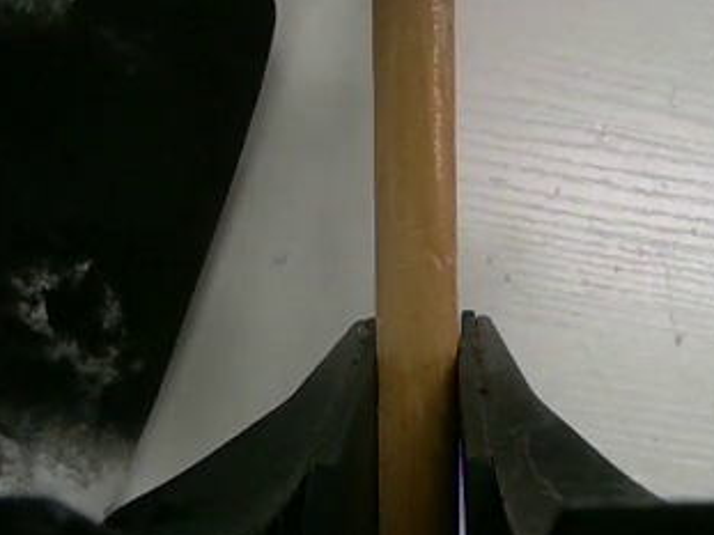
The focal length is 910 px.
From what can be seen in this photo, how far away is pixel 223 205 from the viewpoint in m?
0.252

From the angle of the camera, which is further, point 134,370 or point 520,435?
point 134,370

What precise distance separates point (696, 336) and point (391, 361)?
0.487 ft

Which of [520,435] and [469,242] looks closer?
[520,435]

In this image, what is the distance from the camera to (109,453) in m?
0.243

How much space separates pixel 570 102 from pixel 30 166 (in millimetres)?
151

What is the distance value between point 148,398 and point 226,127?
0.242ft

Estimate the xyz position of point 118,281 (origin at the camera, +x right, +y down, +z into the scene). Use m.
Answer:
(-0.061, 0.003, 0.243)

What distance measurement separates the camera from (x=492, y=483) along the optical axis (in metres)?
0.084

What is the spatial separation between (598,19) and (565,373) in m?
0.108

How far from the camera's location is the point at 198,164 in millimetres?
244

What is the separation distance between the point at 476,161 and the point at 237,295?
0.258 feet

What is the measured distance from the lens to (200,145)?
0.244 m

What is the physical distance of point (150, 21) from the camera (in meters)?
0.242

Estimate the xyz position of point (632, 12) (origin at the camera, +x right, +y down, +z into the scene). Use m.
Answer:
(0.084, -0.078, 0.268)

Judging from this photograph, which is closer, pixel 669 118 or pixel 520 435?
pixel 520 435

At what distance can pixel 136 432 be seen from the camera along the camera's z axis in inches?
9.68

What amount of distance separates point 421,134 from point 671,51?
16.9cm

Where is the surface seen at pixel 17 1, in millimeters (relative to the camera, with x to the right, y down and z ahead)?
(-90, -71, 250)

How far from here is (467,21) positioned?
27.3cm

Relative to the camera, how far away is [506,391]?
111mm
